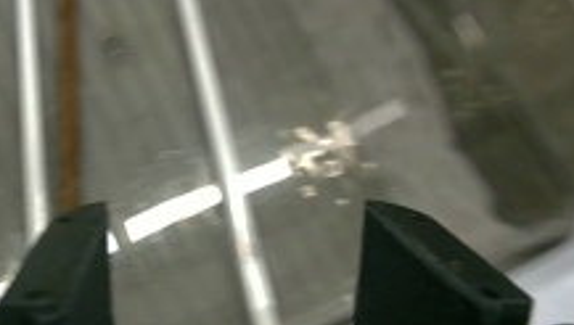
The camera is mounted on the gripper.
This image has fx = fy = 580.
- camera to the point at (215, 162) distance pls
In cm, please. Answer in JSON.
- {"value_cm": 21.5}
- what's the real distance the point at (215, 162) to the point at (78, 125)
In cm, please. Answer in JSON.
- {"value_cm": 5.3}
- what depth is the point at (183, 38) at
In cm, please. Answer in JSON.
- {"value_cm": 23.0}
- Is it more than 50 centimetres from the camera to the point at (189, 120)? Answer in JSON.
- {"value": false}
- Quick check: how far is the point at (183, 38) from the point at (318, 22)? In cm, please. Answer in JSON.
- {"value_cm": 5.8}
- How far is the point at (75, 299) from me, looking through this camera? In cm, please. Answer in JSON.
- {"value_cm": 7.0}
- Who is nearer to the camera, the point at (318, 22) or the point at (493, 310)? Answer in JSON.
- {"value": "point at (493, 310)"}
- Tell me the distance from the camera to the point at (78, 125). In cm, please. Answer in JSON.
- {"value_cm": 20.5}
